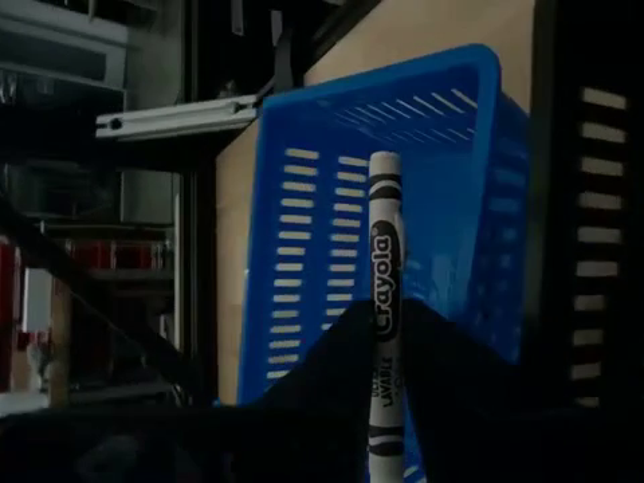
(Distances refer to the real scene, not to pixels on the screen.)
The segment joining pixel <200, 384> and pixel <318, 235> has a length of 28.2 cm.
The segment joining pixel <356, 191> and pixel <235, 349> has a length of 24.1 cm.
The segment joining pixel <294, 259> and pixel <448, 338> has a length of 11.6 cm.
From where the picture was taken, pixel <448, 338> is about 8.1 cm away.
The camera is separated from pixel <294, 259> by 19.1 cm.
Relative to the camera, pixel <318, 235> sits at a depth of 19.4 cm.
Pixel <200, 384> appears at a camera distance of 41.3 cm.
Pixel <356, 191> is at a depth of 19.7 cm.
